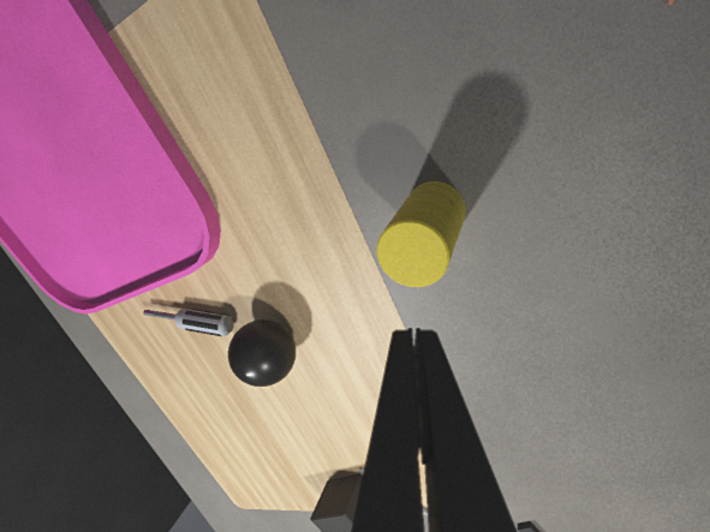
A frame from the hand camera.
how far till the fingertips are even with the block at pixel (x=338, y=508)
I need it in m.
I'd say 0.042 meters.

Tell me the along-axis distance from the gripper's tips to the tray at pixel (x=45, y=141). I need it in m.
Still 0.203 meters.

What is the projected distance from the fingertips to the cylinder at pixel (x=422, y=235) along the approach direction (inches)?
Looks like 2.9 inches.

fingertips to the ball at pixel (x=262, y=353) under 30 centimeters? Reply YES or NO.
YES

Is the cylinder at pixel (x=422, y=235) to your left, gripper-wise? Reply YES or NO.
NO

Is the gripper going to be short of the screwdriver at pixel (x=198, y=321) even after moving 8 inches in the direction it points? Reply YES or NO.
NO

